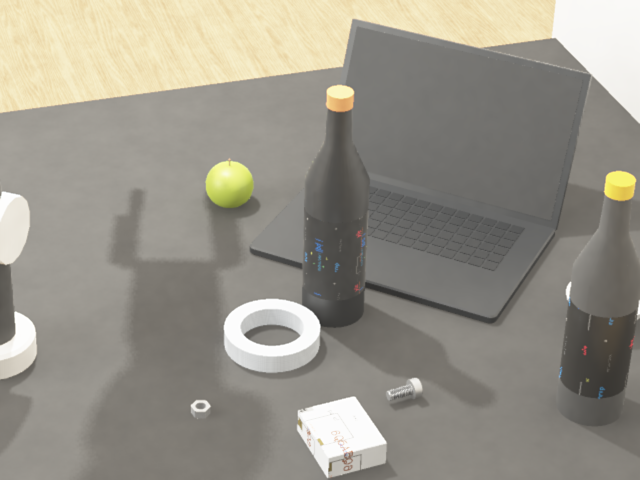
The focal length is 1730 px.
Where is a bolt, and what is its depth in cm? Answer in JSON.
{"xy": [407, 390], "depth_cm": 195.8}
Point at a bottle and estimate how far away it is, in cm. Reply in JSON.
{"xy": [336, 221], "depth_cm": 199.7}
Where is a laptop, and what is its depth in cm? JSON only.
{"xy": [451, 167], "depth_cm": 229.9}
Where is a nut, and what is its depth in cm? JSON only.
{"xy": [200, 409], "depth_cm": 194.4}
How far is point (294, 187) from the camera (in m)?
2.347
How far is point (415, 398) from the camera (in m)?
1.963
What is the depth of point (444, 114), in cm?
229.3
